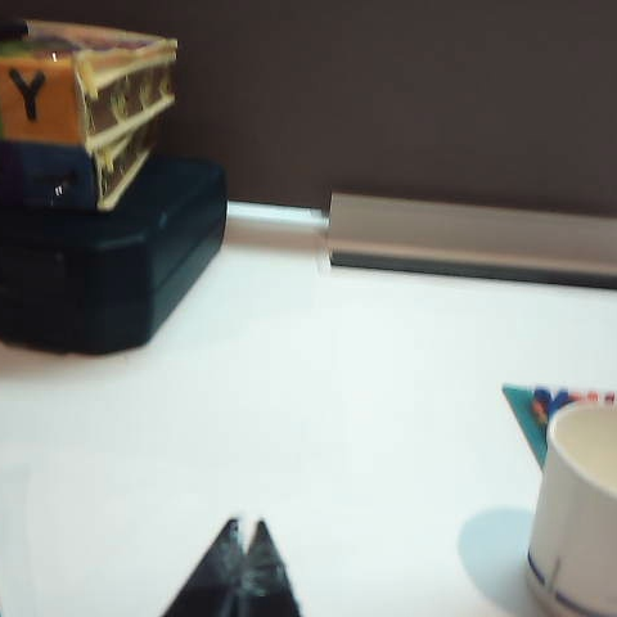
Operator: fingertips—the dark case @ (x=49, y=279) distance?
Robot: 35.7 cm
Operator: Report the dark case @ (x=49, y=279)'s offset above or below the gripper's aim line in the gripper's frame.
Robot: down 9.9 cm
